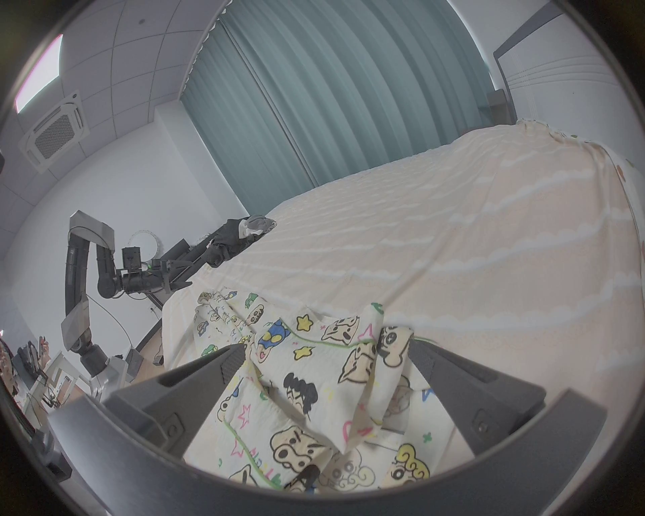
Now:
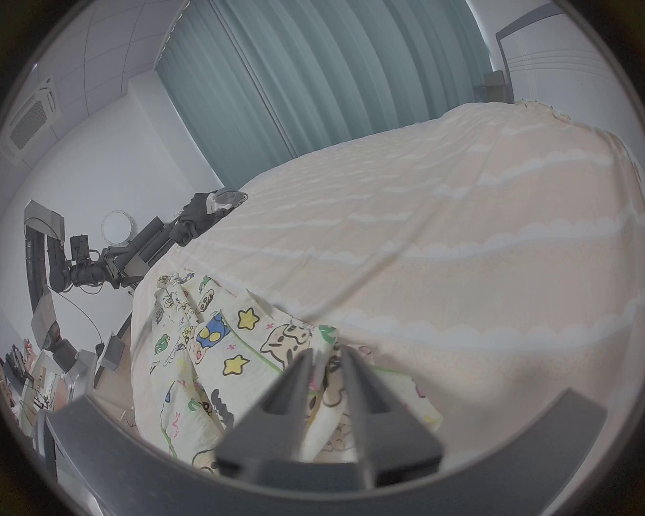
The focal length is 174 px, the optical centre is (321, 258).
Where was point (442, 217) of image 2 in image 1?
[457, 239]
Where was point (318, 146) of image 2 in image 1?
[338, 174]
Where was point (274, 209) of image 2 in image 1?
[308, 235]
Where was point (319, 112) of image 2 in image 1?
[337, 142]
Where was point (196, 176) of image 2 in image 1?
[220, 202]
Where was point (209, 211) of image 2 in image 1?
[241, 236]
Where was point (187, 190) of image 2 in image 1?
[213, 215]
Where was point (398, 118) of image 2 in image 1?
[412, 144]
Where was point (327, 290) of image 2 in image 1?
[372, 299]
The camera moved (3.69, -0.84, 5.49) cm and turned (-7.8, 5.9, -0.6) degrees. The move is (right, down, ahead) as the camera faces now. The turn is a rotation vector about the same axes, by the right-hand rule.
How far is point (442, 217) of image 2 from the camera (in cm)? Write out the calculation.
Same point in image 1: (457, 239)
Lens distortion: too large to triangulate
Depth ≈ 15.6 cm
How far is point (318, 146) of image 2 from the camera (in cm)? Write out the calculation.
Same point in image 1: (338, 174)
Lens distortion: too large to triangulate
Depth ≈ 139.7 cm
